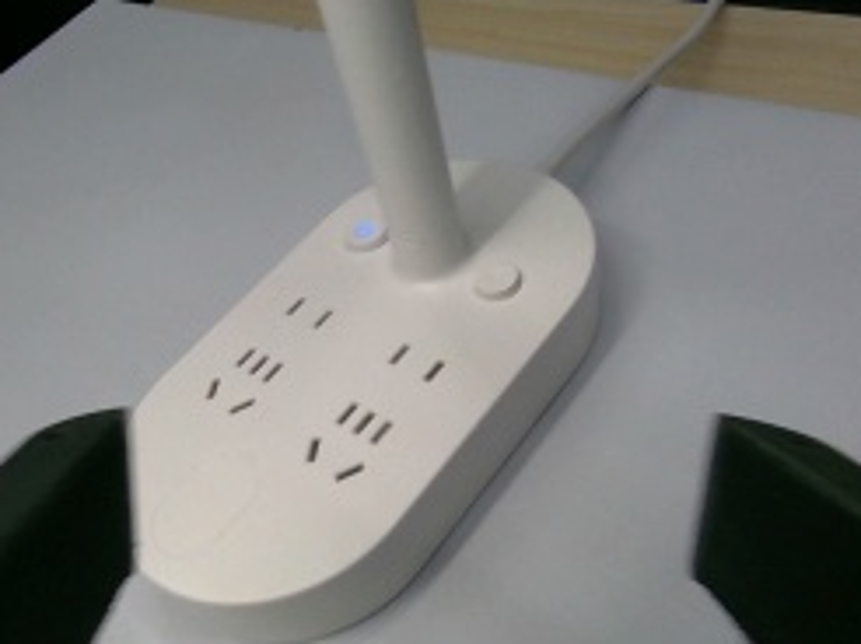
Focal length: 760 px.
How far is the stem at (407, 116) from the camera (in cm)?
19.9
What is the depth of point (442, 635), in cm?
19.9
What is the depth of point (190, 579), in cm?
19.6
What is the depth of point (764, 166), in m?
0.27
